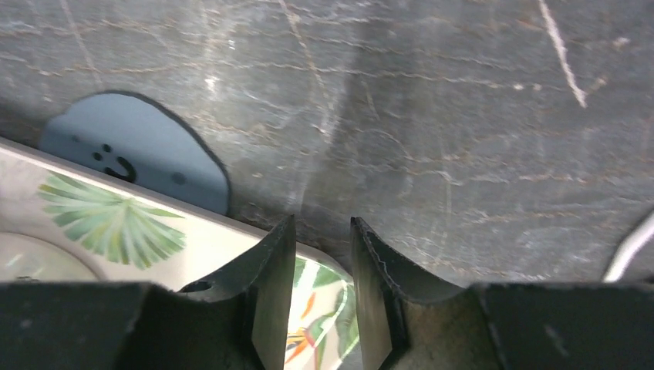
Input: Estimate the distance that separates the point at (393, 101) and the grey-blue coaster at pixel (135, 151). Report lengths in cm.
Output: 11.7
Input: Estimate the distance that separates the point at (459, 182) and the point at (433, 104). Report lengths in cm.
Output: 4.0
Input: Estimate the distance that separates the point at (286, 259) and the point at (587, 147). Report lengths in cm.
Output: 13.2
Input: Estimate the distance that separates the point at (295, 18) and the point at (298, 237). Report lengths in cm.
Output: 10.3
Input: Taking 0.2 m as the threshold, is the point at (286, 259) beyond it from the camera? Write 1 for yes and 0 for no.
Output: 0
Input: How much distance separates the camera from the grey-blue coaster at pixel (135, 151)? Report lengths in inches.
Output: 6.0
